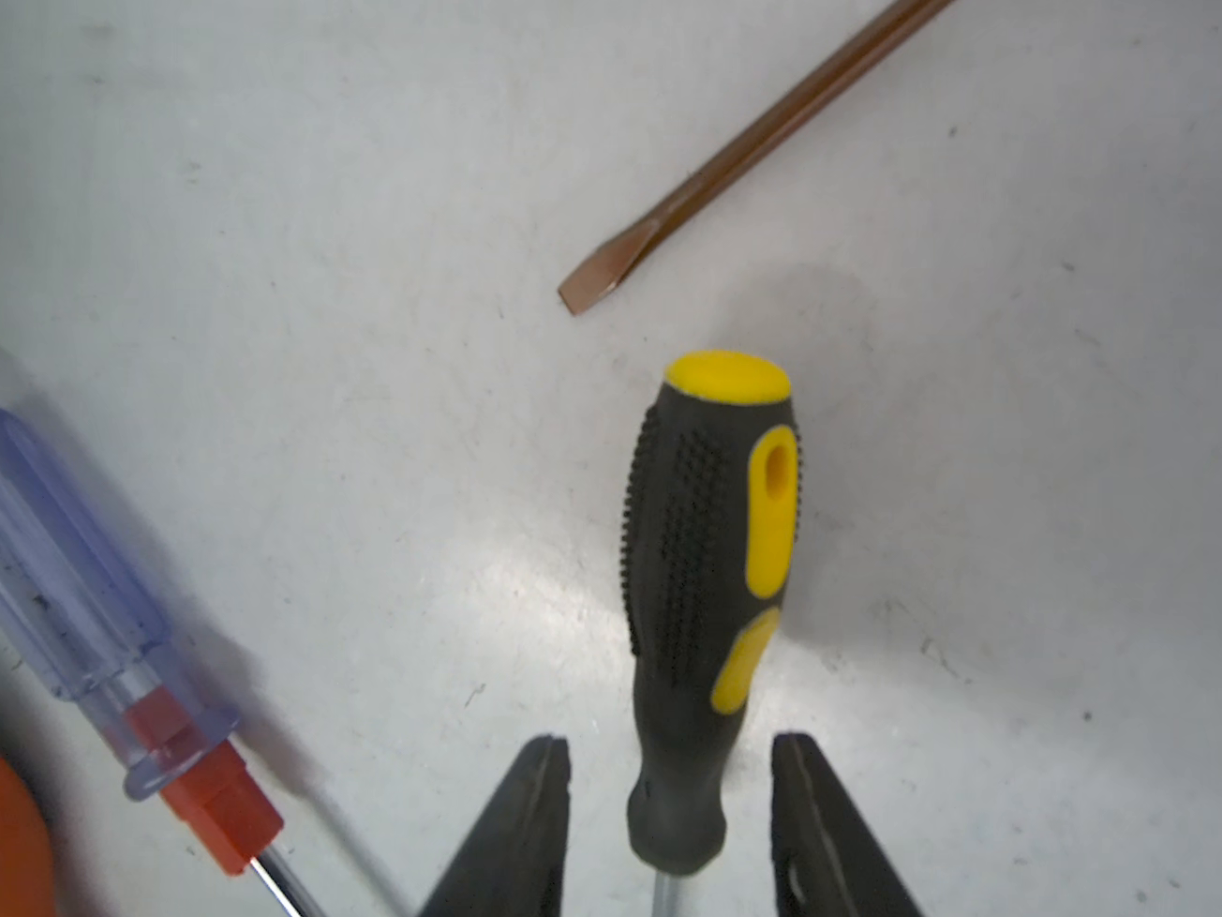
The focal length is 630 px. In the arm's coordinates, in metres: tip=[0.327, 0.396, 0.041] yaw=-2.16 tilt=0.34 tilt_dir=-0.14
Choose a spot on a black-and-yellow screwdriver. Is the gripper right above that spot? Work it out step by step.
Black-and-yellow screwdriver: pixel (715, 463)
Spot straight below the gripper: (677, 758)
Gap right in the picture ≈ 0.006 m
Gap up in the picture ≈ 0.045 m
Picture right, in the arm's axes = (cos(yaw), sin(yaw)) = (cos(-2.16), sin(-2.16)) = (-0.556, -0.831)
Picture up, in the arm's axes = (-sin(yaw), cos(yaw)) = (0.831, -0.556)
Move = gap right × picture right + gap up × picture up = 0.006 × (-0.556, -0.831) + 0.045 × (0.831, -0.556) = (0.034, -0.030) m
Goal = tip + move = (0.327, 0.396) + (0.034, -0.030) = (0.361, 0.366) m
Distance to move = √(0.034² + (-0.030)²) = 0.045 m
Lined up (within 0.02 m)? 0.045 ≥ 0.02, so no
